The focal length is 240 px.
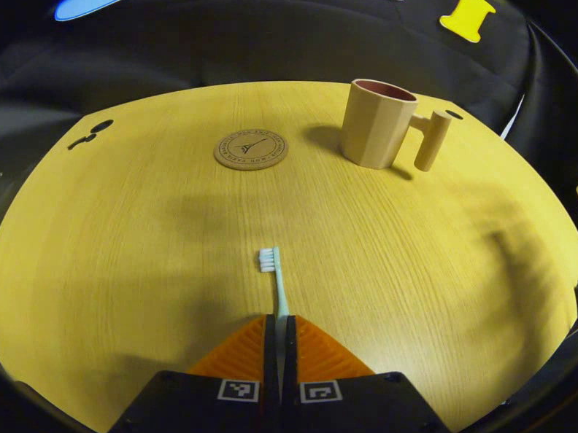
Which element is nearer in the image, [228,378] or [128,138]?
[228,378]

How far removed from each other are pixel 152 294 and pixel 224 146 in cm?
20.8

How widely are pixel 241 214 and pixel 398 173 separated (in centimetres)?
19.2

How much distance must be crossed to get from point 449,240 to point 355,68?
488 mm

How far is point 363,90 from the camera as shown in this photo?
0.617ft

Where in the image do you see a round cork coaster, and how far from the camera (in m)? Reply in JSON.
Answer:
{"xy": [250, 149], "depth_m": 0.266}

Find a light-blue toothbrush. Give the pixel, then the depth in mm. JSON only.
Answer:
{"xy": [271, 262], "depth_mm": 173}

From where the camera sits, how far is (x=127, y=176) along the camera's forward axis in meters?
0.237

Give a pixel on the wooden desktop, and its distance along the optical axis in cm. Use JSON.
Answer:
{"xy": [123, 242], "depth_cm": 17.7}

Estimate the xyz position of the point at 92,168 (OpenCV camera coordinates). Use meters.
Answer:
(-0.289, -0.082, 0.247)

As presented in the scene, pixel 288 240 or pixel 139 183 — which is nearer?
pixel 288 240

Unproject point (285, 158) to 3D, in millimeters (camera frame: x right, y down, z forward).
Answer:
(-4, -75, 260)

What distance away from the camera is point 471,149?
348mm

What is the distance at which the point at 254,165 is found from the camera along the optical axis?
0.808ft

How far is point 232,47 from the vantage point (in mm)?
333

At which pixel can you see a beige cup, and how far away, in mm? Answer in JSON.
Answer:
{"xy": [377, 125], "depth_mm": 208}

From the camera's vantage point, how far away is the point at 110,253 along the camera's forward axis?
0.168 m

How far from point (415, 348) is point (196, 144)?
0.342 metres

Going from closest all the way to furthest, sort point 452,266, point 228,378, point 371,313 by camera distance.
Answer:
point 228,378, point 371,313, point 452,266

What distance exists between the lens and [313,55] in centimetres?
38.5

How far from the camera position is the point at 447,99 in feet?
1.735
